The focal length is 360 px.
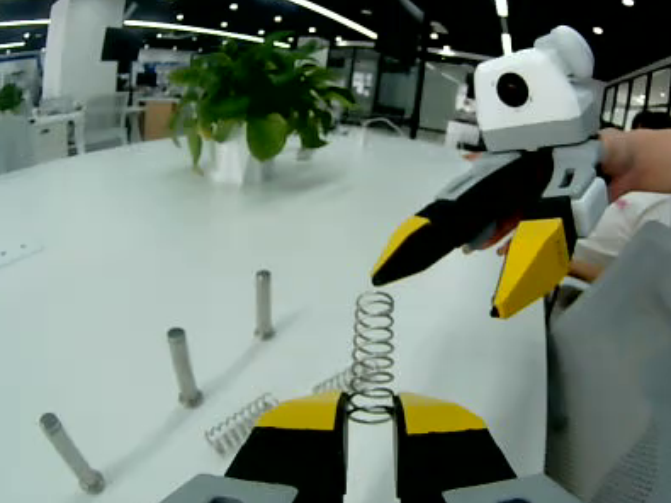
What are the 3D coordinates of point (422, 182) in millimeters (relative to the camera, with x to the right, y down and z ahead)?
(212, -169, 855)

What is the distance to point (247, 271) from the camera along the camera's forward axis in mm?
386

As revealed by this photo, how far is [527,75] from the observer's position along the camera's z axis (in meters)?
0.174

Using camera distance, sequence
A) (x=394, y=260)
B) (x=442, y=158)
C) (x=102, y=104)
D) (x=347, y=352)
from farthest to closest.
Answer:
1. (x=102, y=104)
2. (x=442, y=158)
3. (x=347, y=352)
4. (x=394, y=260)

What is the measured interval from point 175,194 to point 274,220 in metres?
0.219

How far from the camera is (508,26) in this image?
4.278 metres

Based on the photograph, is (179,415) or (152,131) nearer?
(179,415)

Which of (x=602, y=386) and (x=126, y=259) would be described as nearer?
(x=602, y=386)

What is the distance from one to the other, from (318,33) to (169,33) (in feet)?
8.806

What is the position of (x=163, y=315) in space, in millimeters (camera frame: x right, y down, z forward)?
(-156, 58, 296)

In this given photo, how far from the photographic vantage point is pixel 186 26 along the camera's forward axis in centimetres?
485.1

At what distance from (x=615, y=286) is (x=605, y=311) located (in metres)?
0.026

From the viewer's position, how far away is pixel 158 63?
16.277 ft

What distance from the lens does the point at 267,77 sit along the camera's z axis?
21.69 inches

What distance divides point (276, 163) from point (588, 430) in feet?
2.760

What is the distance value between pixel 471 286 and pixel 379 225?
201 millimetres

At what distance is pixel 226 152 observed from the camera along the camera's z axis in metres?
0.653

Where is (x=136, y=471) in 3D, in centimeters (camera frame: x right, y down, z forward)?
(-11.8, 12.8, 15.6)

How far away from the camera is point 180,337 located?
0.625ft

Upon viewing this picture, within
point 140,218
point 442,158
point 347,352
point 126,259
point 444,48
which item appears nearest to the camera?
point 347,352

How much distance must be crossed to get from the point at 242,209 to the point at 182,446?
1.379 ft

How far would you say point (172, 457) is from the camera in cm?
17.2

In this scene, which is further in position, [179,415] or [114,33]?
[114,33]
